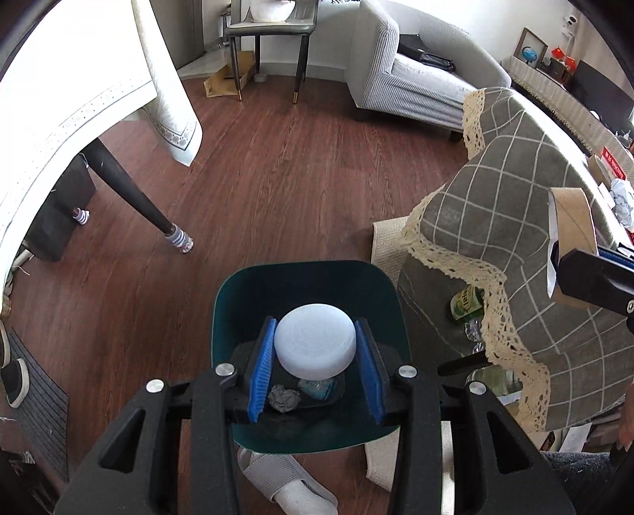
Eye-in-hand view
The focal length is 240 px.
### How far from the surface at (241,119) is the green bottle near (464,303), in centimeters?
108.2 centimeters.

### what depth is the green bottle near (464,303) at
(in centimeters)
38.4 centimeters.

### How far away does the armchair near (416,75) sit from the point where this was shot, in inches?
27.3 inches.

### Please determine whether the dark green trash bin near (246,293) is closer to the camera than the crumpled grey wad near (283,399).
Yes.

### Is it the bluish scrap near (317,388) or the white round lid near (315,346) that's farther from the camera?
The bluish scrap.

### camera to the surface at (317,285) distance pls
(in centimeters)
35.7 centimeters.

